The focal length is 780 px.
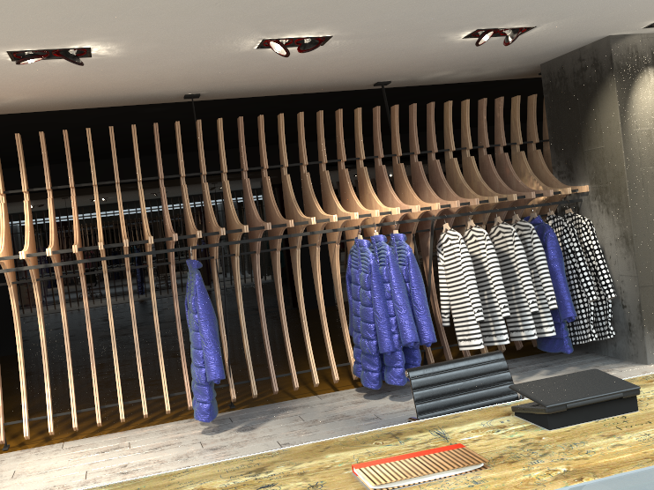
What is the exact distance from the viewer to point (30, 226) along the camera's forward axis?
21.0 feet

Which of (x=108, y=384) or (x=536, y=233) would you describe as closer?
(x=536, y=233)

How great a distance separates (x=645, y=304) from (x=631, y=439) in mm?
4454

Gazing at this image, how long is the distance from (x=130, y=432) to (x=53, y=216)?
1.86 meters

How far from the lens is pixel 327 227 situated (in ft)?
23.8

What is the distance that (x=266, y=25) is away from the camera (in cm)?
487

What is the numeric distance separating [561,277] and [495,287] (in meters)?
0.65

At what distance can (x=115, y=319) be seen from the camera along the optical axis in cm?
1325

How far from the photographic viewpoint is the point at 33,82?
5770mm

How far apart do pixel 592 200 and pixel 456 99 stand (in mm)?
3715

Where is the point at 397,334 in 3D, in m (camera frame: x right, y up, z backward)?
(0.57, -0.72, -6.28)

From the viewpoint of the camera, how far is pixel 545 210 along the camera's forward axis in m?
7.67

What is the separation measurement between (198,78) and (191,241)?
134 centimetres

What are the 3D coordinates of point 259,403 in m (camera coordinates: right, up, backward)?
(-0.59, -1.39, -6.95)

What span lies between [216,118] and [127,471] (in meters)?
5.21

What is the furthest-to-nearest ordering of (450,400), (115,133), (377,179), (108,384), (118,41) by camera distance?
(115,133) > (108,384) > (377,179) > (118,41) > (450,400)

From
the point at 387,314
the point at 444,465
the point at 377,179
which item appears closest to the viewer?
the point at 444,465

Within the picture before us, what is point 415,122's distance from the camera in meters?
7.32

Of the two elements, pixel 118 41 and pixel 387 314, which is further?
pixel 387 314

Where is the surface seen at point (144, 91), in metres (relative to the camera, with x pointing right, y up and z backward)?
(-1.54, 1.30, -6.59)

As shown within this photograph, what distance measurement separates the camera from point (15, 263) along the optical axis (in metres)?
12.8

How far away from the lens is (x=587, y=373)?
9.37 feet

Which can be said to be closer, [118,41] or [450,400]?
[450,400]
